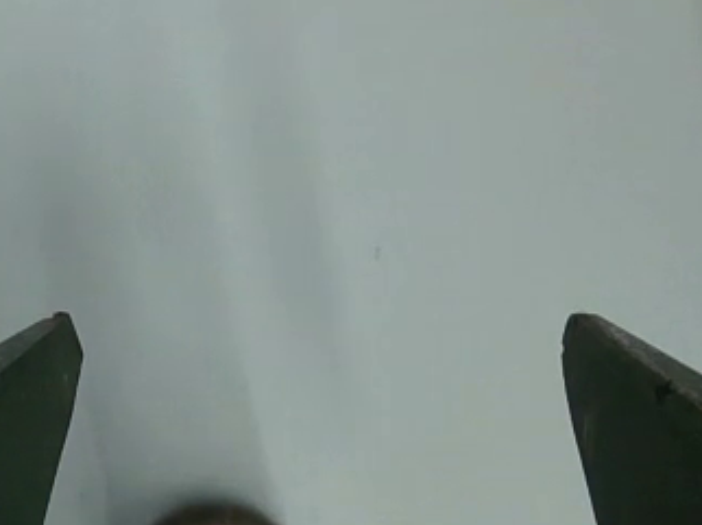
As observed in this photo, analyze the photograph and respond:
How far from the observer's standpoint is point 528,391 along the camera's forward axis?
1.168ft

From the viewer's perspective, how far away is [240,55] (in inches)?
13.21

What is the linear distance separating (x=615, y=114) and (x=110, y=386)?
0.784 ft

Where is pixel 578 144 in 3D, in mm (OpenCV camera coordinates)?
(97, -50, 365)

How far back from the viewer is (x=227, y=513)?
0.324m

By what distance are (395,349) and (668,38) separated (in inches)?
7.29

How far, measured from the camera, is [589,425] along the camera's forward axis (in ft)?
0.444

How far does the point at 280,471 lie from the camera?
333 millimetres

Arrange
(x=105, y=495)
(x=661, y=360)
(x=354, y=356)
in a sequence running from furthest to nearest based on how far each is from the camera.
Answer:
(x=354, y=356) → (x=105, y=495) → (x=661, y=360)

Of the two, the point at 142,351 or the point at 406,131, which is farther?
the point at 406,131

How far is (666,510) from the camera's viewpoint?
4.18 inches

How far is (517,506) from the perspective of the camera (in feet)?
1.158

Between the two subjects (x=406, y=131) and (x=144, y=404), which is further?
(x=406, y=131)

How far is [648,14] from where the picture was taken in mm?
376

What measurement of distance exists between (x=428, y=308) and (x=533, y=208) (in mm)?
62

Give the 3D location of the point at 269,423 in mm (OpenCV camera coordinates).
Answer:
(-32, 62, 332)

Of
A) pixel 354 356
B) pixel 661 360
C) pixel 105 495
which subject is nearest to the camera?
pixel 661 360

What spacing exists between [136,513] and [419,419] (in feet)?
0.378

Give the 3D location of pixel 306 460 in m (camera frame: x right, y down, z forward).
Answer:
(-0.018, 0.077, 0.335)

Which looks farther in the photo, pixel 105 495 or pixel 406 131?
pixel 406 131

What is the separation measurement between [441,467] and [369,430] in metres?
0.034

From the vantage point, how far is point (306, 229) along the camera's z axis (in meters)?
0.338

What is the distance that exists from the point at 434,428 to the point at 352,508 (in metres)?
0.046
